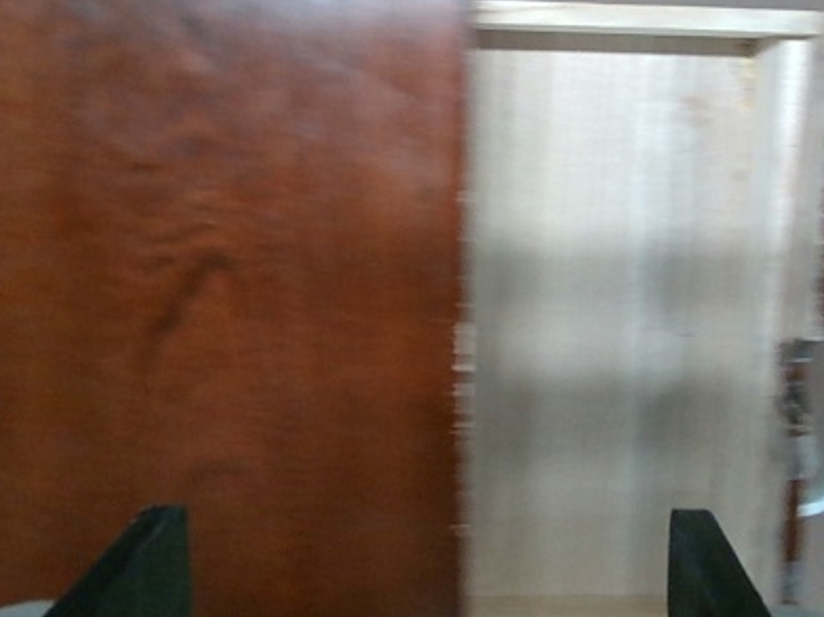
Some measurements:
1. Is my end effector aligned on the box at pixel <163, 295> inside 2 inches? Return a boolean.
false
